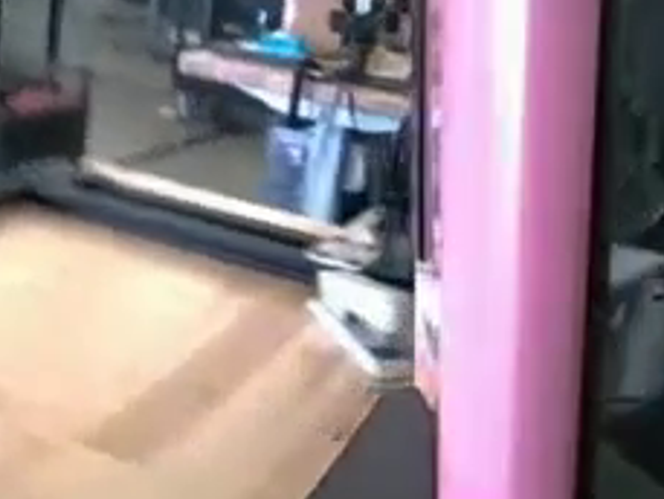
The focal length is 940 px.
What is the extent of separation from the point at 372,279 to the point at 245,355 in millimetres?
145

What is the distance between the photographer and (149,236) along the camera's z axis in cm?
85.8

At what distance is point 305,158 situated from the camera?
2.513m

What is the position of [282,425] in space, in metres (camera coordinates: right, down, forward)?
(-0.030, 0.108, 0.578)

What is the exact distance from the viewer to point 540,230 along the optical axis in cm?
6.8

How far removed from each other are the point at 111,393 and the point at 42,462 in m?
0.086

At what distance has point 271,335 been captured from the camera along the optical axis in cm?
70.8

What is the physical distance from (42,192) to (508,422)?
0.863 m

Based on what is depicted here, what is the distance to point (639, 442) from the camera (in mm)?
295

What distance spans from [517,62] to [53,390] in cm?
54.3

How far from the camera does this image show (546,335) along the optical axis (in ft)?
0.224

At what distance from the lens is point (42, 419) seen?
0.539 meters

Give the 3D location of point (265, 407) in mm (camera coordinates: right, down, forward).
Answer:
(-41, 100, 595)

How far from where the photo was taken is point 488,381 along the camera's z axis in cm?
7.0

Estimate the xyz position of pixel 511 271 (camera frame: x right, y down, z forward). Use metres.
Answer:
(0.013, 0.002, 0.068)

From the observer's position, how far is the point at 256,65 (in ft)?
7.866

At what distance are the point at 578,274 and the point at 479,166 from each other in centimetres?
1.1

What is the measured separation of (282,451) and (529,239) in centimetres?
49.6
